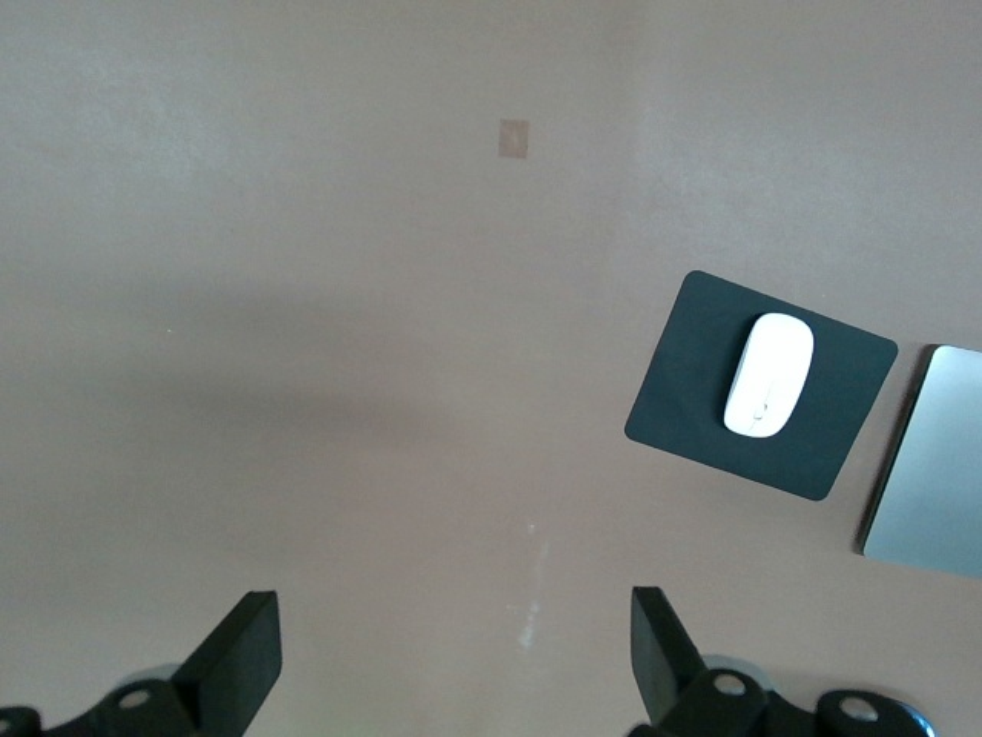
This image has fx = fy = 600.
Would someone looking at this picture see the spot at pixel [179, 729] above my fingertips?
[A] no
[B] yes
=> [A] no
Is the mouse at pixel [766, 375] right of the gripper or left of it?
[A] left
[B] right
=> [B] right
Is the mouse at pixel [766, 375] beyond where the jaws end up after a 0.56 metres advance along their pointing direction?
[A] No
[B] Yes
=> [A] No
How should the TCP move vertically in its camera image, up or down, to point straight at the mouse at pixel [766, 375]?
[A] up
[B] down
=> [A] up
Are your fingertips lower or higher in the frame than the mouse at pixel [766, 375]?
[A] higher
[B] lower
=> [B] lower
